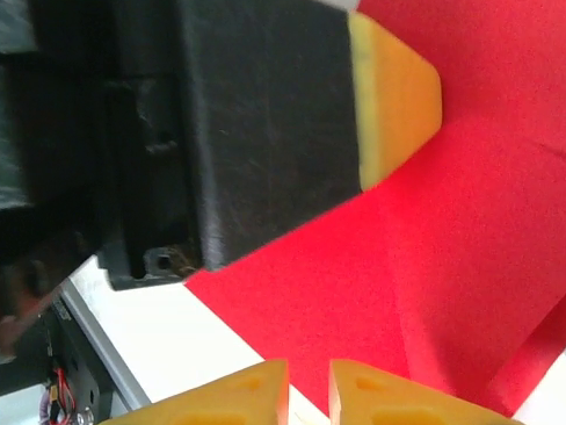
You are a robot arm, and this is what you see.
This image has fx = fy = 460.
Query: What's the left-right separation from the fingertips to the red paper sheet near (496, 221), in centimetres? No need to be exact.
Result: 5 centimetres to the right
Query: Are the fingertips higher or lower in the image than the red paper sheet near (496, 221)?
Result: lower
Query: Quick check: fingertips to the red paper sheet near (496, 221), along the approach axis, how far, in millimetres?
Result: around 31 millimetres
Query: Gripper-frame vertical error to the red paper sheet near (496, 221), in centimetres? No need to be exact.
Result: 2 centimetres up
